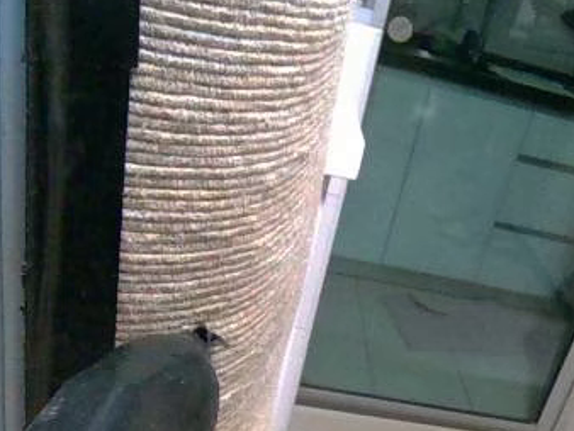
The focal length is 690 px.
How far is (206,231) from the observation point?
0.10 meters

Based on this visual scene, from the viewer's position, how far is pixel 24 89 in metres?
0.09

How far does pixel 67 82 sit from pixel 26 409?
5.3cm

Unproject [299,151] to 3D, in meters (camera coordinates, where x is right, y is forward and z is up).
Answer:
(0.002, 0.110, 0.010)

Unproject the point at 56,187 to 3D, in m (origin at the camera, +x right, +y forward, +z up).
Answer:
(-0.029, 0.093, 0.003)

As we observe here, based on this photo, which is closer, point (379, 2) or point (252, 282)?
point (252, 282)

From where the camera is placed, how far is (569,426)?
1.27 meters

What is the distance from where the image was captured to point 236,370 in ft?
0.38

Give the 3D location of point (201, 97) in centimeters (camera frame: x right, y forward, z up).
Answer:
(-1.0, 9.1, 1.5)

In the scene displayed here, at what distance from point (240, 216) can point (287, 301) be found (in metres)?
0.03

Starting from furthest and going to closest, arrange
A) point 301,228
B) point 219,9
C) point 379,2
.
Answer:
1. point 379,2
2. point 301,228
3. point 219,9

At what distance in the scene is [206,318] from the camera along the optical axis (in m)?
0.11

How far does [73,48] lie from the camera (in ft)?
0.28

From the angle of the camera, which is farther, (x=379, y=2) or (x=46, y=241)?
(x=379, y=2)

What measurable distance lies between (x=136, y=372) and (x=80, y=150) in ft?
0.09

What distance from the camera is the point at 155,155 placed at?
0.301ft

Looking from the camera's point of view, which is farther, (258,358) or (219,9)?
(258,358)

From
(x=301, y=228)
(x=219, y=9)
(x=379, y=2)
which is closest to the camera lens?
(x=219, y=9)

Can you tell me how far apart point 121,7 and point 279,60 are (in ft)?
0.07

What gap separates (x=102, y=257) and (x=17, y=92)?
0.074 feet

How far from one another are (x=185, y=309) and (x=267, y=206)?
0.064ft

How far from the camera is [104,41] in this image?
0.09 m

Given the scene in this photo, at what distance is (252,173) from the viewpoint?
0.10 m
